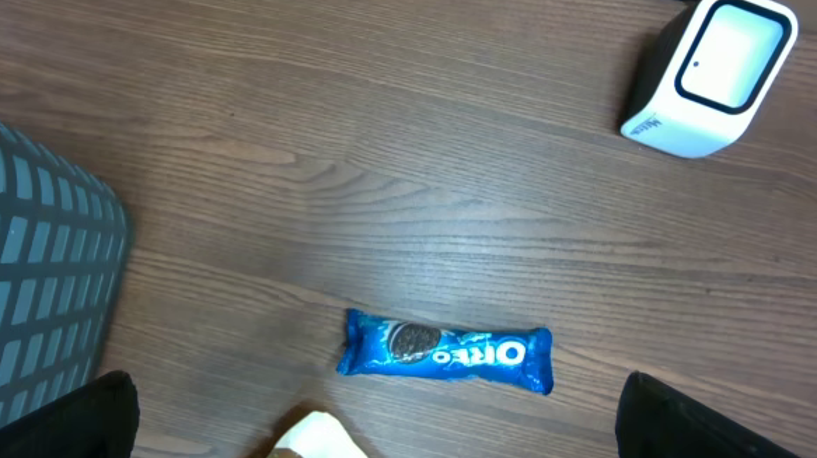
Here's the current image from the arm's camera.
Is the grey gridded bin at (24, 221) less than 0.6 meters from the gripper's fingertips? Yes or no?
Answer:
Yes.
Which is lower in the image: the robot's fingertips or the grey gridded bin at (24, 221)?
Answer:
The robot's fingertips.
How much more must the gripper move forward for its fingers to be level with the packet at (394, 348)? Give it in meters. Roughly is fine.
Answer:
Approx. 0.24 meters.
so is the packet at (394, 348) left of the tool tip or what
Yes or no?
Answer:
No.
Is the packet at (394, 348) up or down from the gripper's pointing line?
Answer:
Down.
